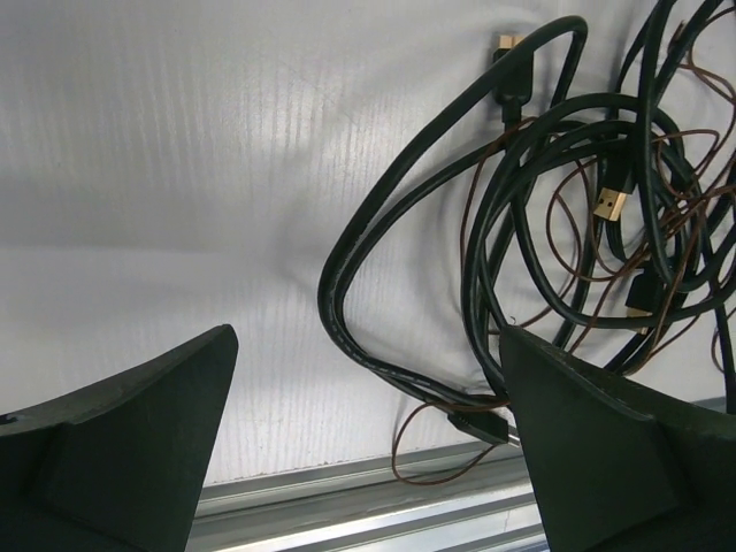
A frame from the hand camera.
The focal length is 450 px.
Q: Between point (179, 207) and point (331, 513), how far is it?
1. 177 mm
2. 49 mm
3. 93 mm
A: 1
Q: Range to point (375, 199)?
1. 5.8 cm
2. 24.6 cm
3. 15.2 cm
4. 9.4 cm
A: 3
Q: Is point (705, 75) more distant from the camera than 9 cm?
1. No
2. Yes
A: 2
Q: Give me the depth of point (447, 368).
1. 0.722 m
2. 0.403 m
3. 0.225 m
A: 3
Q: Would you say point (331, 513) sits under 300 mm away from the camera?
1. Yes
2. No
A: 1
